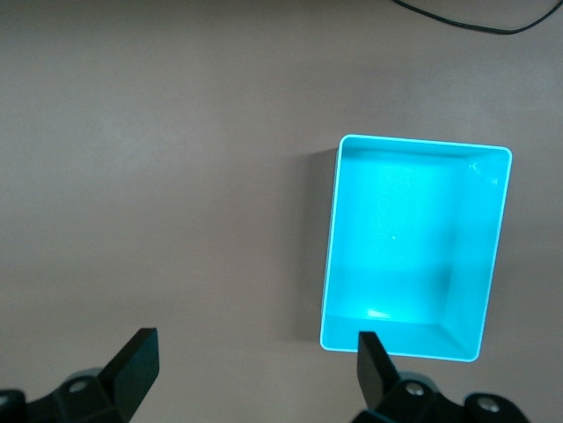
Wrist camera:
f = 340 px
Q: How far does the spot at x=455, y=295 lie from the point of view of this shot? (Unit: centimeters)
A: The depth of the spot at x=455, y=295 is 57.6 cm.
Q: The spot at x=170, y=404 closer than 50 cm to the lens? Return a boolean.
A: False
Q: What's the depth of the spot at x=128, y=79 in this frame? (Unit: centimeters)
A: Relative to the camera, the spot at x=128, y=79 sits at a depth of 56.5 cm.
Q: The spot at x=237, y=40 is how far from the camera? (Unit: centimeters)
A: From the viewpoint of this photo, the spot at x=237, y=40 is 55.2 cm away.
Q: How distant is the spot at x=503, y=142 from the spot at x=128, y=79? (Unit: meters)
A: The Euclidean distance from the spot at x=128, y=79 to the spot at x=503, y=142 measures 0.634 m.
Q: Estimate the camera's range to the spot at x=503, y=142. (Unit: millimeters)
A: The camera sees the spot at x=503, y=142 at a depth of 562 mm.
